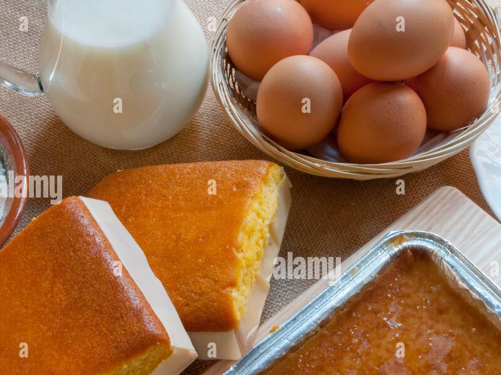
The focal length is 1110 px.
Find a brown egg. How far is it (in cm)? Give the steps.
Location: (299, 101)
Edge pixels: (285, 147), (312, 56)
Span in the image = sqrt((312 - 285)^2 + (147 - 56)^2) = 95 px
True span: about 4.8 cm
Depth = focal length * true span / span in the image = 1110 * 4.8 / 95 = 56.1 cm
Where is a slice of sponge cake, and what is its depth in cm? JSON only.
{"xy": [58, 342], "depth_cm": 51.7}
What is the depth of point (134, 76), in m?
0.559
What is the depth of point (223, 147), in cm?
62.8
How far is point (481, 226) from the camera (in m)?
0.590
